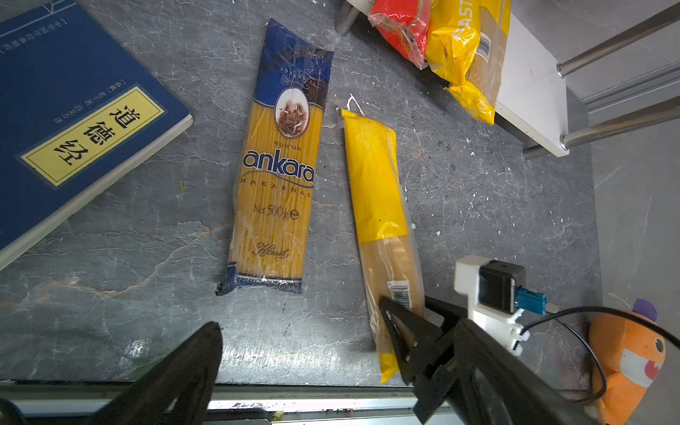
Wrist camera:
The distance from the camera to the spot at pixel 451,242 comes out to 374mm.
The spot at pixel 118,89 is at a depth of 202mm.
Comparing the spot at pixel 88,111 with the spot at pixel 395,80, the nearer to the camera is the spot at pixel 88,111.
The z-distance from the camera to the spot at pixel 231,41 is 267mm.
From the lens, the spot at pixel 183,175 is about 228mm away.
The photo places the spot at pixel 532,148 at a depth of 497mm.
